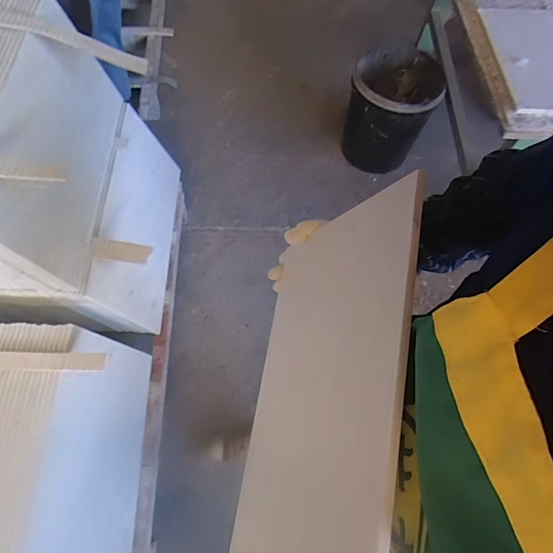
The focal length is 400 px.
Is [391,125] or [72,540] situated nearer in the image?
[72,540]

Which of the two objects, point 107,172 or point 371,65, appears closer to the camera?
point 107,172

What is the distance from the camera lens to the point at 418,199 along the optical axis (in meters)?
0.37

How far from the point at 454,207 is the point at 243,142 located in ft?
4.34

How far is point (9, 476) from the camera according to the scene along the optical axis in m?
0.77

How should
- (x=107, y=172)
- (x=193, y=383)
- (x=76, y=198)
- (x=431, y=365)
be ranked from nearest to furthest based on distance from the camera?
(x=431, y=365) → (x=76, y=198) → (x=107, y=172) → (x=193, y=383)

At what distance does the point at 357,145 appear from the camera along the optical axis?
1516 millimetres

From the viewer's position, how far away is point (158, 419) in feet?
3.42

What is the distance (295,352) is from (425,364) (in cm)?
28.5

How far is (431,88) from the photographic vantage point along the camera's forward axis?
147.5 centimetres

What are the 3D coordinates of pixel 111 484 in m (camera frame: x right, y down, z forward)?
(-0.366, 0.461, 0.879)

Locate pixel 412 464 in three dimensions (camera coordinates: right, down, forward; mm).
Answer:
(111, 153, 322)

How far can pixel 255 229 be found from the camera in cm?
152.0

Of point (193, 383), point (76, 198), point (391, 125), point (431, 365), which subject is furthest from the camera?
point (391, 125)

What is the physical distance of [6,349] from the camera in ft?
2.67

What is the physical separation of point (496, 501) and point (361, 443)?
12.06 inches

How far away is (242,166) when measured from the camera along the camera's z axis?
5.281 feet

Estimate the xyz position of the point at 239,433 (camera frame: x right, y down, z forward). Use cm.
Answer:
(-10.3, 43.9, 110.4)

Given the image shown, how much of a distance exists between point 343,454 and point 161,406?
674 mm

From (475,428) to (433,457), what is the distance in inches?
1.58

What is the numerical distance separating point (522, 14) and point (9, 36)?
1.05m

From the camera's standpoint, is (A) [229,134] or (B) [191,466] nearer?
(B) [191,466]

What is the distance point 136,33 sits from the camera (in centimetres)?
157.4
